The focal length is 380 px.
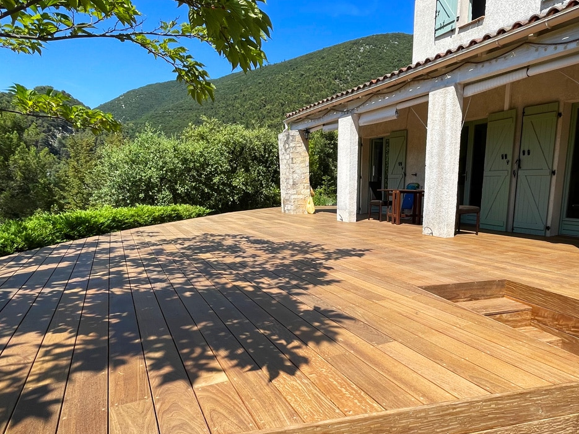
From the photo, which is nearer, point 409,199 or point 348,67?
point 409,199

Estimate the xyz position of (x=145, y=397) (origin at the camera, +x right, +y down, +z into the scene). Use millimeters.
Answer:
(-559, 710, 1504)

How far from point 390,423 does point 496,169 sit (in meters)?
6.28

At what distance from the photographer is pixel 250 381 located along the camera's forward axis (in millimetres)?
1598

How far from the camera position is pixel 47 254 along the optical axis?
5220 millimetres

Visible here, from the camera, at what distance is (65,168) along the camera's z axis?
22452mm

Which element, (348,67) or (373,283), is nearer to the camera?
(373,283)

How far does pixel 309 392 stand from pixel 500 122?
20.9 feet

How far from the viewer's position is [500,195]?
6370mm

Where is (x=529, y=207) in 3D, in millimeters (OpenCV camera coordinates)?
(3855, -155, 5878)

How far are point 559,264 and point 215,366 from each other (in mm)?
3433

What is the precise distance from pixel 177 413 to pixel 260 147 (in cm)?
1365

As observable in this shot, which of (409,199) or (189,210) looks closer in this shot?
(409,199)

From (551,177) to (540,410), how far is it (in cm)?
524

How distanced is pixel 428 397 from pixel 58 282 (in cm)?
340

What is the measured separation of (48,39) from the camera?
105 inches

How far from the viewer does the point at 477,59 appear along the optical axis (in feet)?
16.0

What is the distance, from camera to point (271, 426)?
48.7 inches

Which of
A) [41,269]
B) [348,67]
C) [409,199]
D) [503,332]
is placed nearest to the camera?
[503,332]

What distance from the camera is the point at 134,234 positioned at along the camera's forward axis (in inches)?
283

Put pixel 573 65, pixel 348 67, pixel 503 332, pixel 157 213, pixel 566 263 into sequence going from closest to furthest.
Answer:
1. pixel 503 332
2. pixel 566 263
3. pixel 573 65
4. pixel 157 213
5. pixel 348 67

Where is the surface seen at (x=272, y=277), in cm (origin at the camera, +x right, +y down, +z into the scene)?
(-15, 56, 346)

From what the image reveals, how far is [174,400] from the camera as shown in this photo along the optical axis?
147 cm
